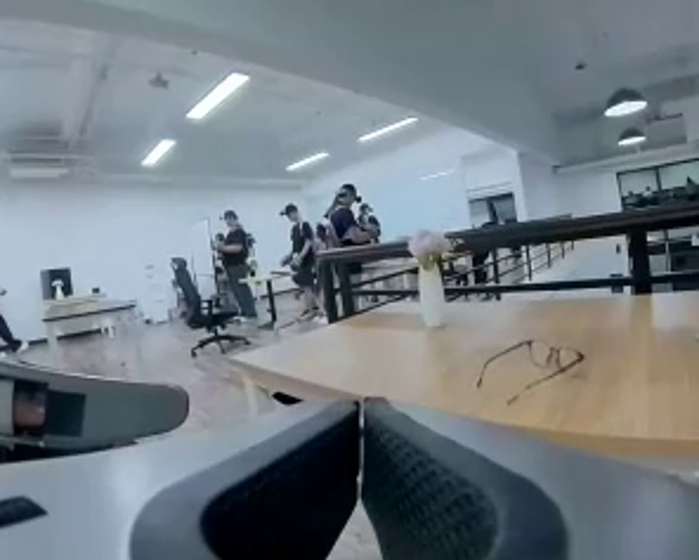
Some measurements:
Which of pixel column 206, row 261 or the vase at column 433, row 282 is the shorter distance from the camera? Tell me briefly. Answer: Going with the vase at column 433, row 282.
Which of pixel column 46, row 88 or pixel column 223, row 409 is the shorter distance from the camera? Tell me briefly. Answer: Going with pixel column 223, row 409.
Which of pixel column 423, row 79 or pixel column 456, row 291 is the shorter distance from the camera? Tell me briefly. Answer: Going with pixel column 456, row 291.
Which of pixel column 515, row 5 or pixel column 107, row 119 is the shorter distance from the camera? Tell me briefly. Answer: Going with pixel column 515, row 5.
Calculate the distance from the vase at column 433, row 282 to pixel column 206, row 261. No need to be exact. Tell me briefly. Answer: Just about 4.9 m.
